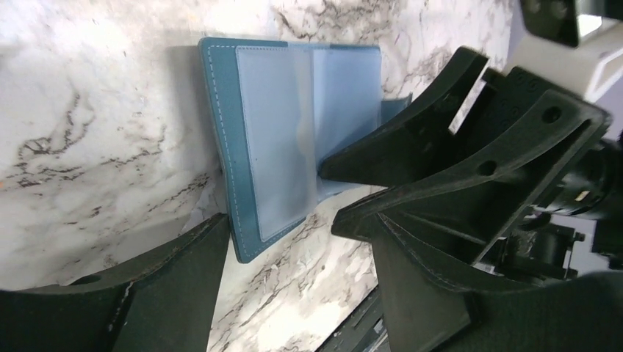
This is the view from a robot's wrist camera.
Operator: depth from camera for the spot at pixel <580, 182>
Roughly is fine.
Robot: About 7 inches
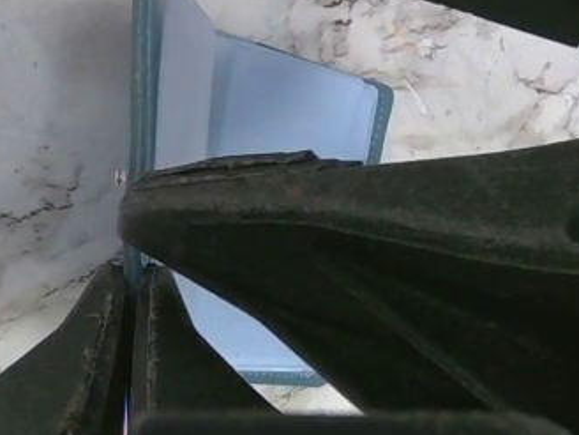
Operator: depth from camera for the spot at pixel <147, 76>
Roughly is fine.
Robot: About 5 inches
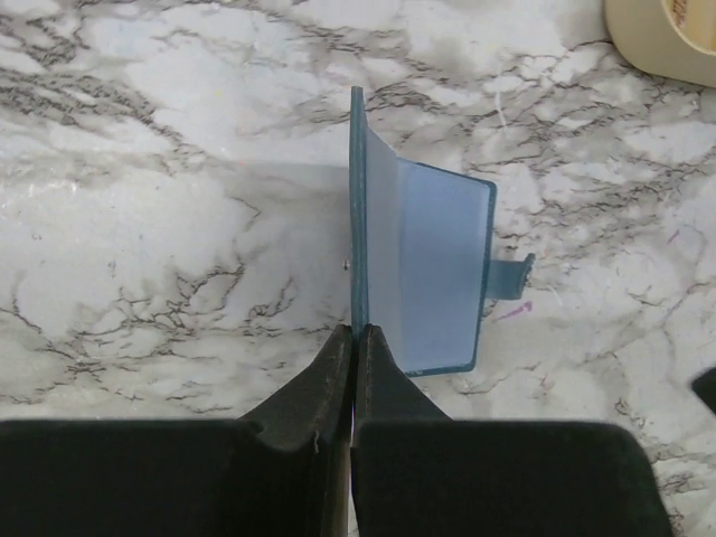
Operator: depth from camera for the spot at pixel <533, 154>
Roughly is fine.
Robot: About 10 inches
